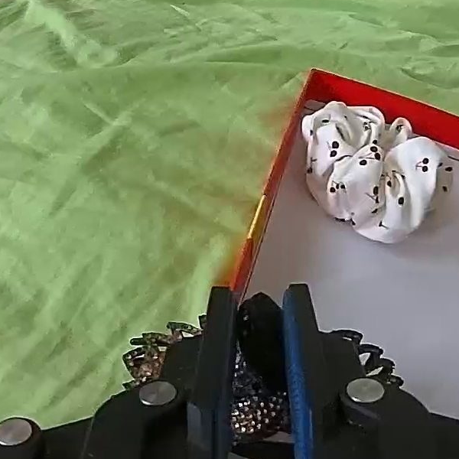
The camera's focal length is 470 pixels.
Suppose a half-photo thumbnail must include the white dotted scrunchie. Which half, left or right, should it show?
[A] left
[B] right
[B]
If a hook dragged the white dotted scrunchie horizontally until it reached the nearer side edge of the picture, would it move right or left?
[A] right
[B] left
[A]
